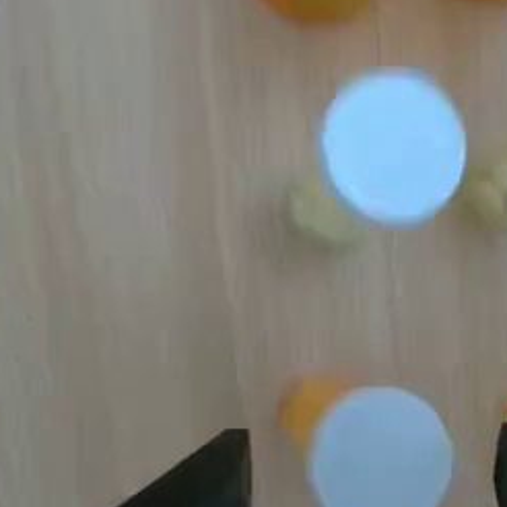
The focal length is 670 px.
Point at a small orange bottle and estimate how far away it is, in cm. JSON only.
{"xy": [380, 458], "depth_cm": 11.6}
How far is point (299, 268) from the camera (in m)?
0.175
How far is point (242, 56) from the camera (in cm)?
17.0
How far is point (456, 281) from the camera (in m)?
0.182
